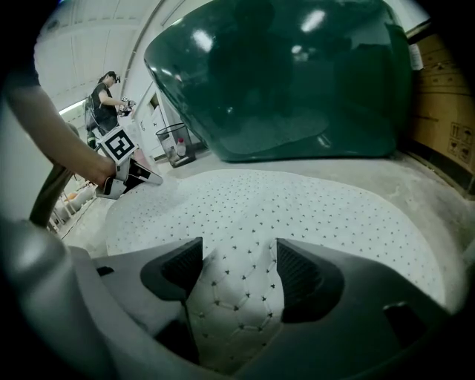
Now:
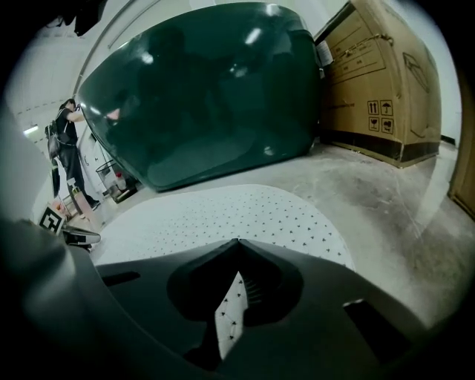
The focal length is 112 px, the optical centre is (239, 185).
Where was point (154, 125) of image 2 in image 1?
[251, 86]
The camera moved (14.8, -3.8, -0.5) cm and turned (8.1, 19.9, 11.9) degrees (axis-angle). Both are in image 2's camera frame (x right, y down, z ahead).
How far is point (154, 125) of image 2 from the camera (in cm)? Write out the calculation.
Same point in image 1: (251, 86)
Lens distortion: too large to triangulate
Estimated depth ≈ 27.0 cm
